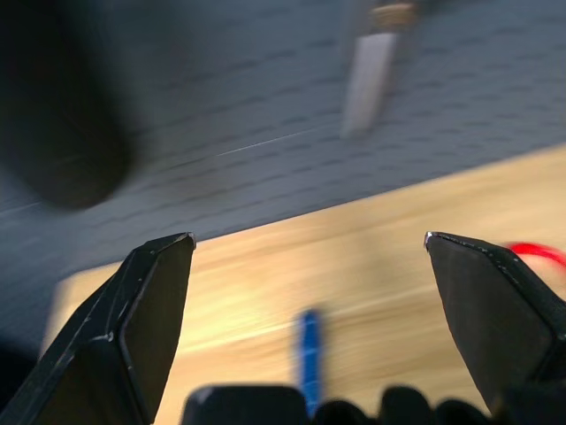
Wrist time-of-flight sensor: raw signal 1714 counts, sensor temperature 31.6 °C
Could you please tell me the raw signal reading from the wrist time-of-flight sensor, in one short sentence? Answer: The raw signal reading is 1714 counts.
does the camera sit more than 20 in from the spot at x=446, y=220
(yes/no) Answer: no
Would you say the spot at x=484, y=67 lies more than 4.1 in from where the camera is? (yes/no) Answer: yes
Checking: how far is the spot at x=309, y=355 from my camera right now in inches? Use a full sentence. Answer: The camera sees the spot at x=309, y=355 at a depth of 10.7 in.
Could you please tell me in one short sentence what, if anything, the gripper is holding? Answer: The gripper isn't holding anything; its jaws are open.
how much farther is the spot at x=533, y=81 compared to the spot at x=110, y=380
(in inches) Use a full sentence. Answer: Along the viewing axis, the spot at x=533, y=81 lies beyond the spot at x=110, y=380 by 8.2 in.
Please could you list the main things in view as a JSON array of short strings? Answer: ["black gripper jaws", "light wooden surface", "blue narrow object", "red curved object", "dark grey patterned surface", "dark rounded object", "pale grey post-like object"]
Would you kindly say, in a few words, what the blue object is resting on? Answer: The light wooden surface
